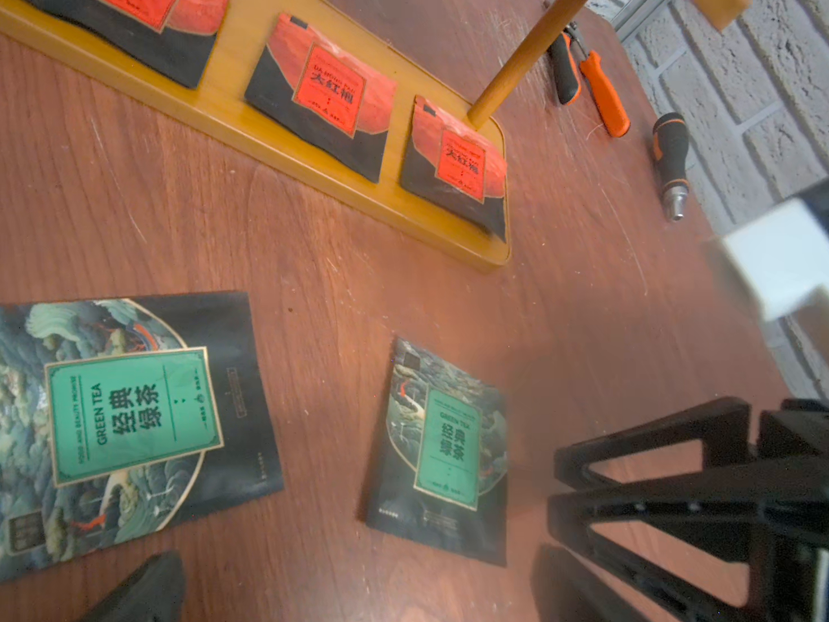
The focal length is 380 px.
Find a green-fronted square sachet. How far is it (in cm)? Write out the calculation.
Pixel: (130, 405)
Edges: (126, 354), (139, 465)
Size in the image = sqrt((139 - 126)**2 + (465 - 354)**2) = 112 px
True size ~ 3.7 cm
Distance from the camera = focal length * true size / size in the image = 380 * 3.7 / 112 = 12.6 cm
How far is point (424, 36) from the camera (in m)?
0.314
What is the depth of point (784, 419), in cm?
14.2
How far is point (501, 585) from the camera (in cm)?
18.6
